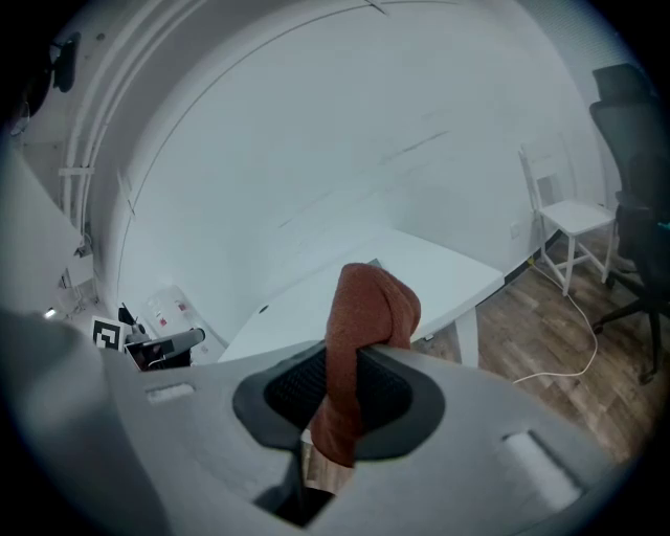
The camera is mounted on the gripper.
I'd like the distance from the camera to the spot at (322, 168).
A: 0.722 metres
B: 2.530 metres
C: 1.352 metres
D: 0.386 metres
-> A
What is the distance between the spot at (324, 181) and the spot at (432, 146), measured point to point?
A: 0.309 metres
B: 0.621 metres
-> B
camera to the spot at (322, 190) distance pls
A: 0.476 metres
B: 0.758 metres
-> B
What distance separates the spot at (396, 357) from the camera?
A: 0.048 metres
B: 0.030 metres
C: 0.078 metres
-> C
